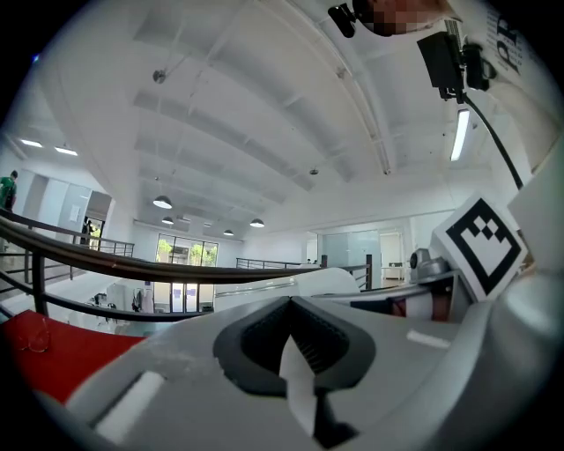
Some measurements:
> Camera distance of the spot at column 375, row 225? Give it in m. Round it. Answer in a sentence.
Seen from the camera, the spot at column 375, row 225 lies at a depth of 4.2 meters.
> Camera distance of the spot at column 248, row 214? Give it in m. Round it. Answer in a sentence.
Seen from the camera, the spot at column 248, row 214 lies at a depth of 6.2 meters.
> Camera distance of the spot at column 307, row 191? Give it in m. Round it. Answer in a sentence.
Seen from the camera, the spot at column 307, row 191 lies at a depth of 4.5 meters.
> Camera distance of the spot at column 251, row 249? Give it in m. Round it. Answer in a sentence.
Seen from the camera, the spot at column 251, row 249 lies at a depth of 6.2 meters.
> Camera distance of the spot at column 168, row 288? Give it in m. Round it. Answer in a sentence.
Seen from the camera, the spot at column 168, row 288 lies at a depth of 4.9 meters.
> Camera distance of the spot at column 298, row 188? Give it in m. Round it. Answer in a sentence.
Seen from the camera, the spot at column 298, row 188 lies at a depth of 4.6 meters.
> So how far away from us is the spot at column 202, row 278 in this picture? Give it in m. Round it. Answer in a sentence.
In this image, the depth of the spot at column 202, row 278 is roughly 0.5 meters.
